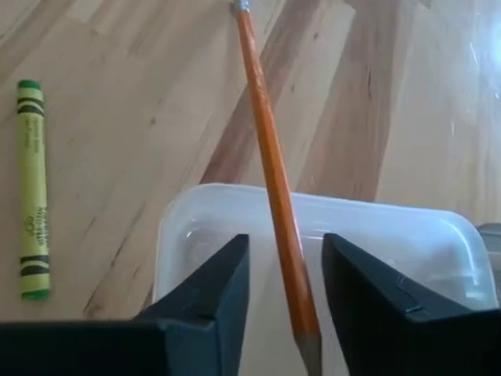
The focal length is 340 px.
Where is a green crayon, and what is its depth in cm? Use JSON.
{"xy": [32, 188], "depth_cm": 12.2}
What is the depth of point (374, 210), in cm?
16.5
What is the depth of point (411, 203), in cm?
19.0
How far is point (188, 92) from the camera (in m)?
0.16
